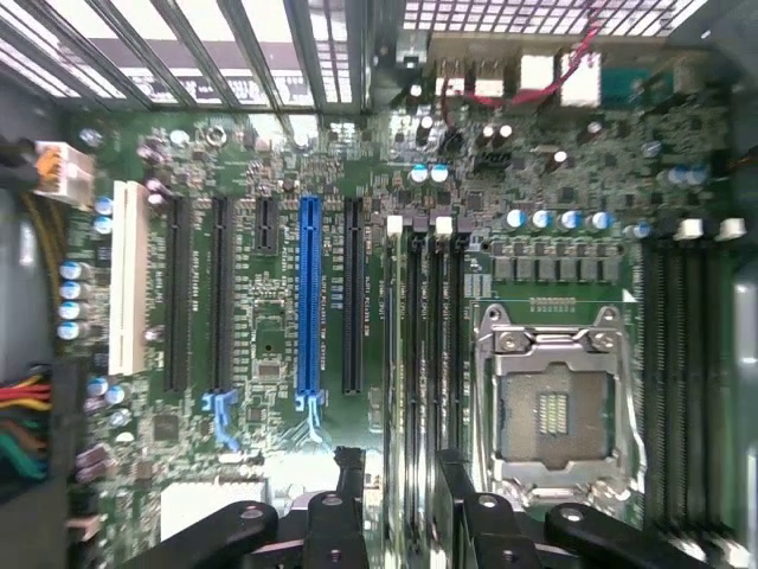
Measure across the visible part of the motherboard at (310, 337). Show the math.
Physical span ≈ 31.6 cm
Edges: (65, 344), (727, 326)
Span in the image = sqrt((727 - 65)^2 + (344 - 326)^2) = 662 px
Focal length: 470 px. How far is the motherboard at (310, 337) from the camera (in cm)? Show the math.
Distance = focal length * physical span / span in the image = 470 * 31.6 / 662 = 22.4 cm
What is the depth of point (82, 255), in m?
0.218
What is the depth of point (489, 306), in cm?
22.3
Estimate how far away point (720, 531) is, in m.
0.216
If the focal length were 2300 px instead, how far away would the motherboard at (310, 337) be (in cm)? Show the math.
Distance = focal length * physical span / span in the image = 2300 * 31.6 / 662 = 109.8 cm
